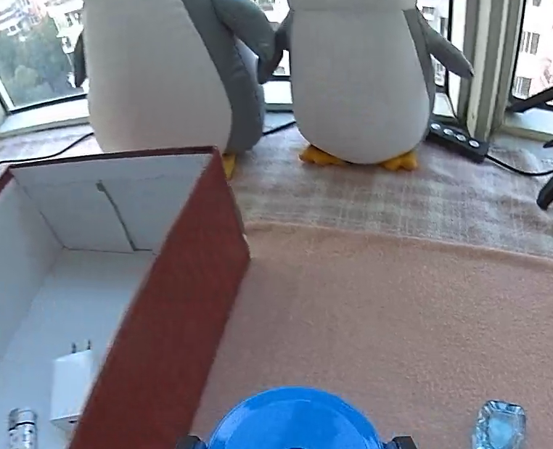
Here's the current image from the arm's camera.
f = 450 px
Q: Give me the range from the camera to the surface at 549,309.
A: 10.6 inches
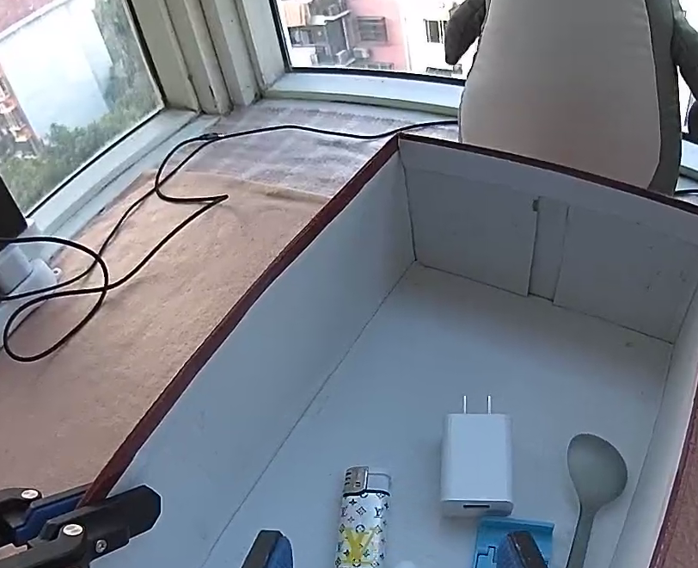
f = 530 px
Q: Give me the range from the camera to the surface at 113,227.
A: 19.6 inches
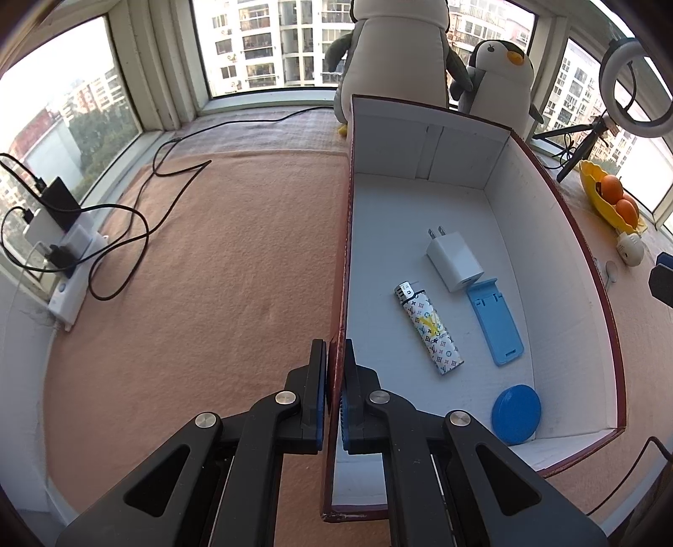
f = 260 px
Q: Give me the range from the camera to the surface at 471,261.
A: 8.1 inches
